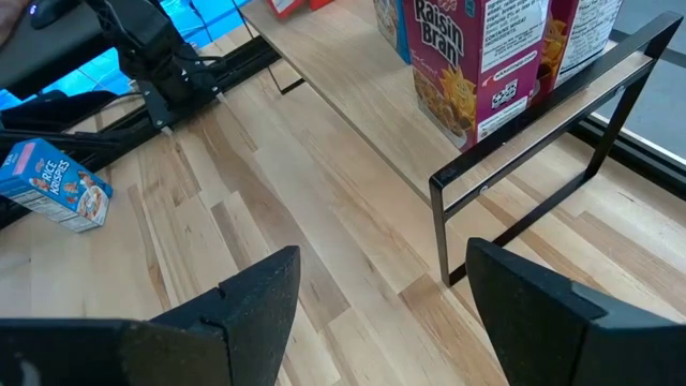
Operator: How do I reposition the tool tip sideways and up or down so it's aimed at the Raisin Bran box at 475,38 in cm?
Robot: Right: 4.7 cm; up: 6.7 cm.
Operator: Estimate how far from the lens the Raisin Bran box at 475,38 is. [cm]
Robot: ~15.9 cm.
